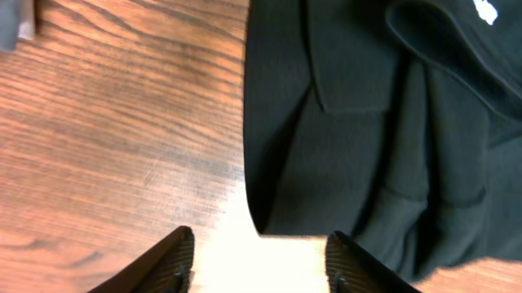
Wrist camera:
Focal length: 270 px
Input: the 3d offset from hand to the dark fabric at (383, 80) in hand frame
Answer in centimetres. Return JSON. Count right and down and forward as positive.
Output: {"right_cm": 6, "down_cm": -5, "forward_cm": 6}
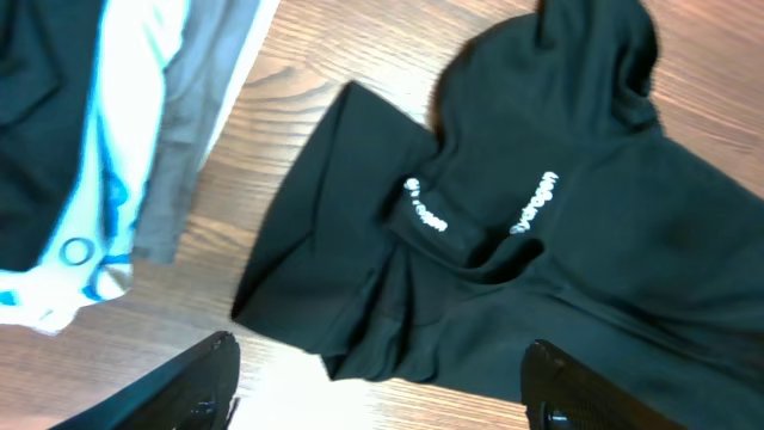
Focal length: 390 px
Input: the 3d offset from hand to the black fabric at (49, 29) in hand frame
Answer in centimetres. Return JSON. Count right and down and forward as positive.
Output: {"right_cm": -14, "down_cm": -7, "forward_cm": 10}
